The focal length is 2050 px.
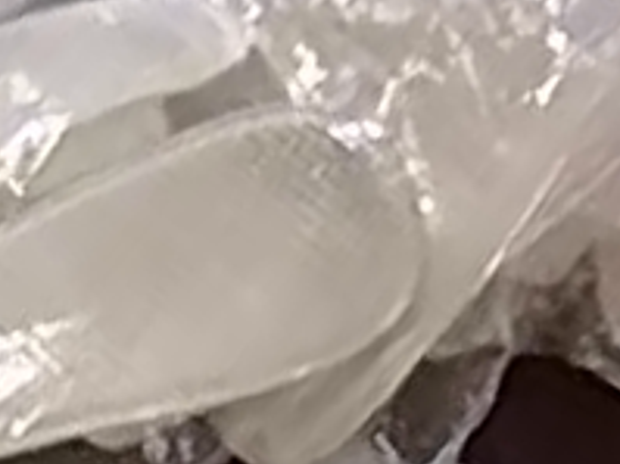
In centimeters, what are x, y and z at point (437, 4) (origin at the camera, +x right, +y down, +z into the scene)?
(4.5, -8.0, 72.4)

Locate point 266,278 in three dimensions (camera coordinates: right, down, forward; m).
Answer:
(-0.014, 0.016, 0.680)

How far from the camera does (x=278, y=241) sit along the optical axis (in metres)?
0.677

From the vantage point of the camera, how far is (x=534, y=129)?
2.251 feet

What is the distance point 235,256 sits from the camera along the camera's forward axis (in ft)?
2.229

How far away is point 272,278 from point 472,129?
8.5 centimetres

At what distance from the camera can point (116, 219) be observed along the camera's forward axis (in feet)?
2.223

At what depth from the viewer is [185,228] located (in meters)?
0.678

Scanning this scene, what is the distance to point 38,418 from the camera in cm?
66.4

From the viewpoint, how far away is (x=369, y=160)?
0.696 metres

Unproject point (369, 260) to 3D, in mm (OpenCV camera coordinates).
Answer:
(19, 9, 676)

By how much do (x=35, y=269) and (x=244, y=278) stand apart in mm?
70

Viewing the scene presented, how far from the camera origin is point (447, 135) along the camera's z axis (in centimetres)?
69.7

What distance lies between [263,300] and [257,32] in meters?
0.122

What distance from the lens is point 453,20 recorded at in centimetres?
72.1
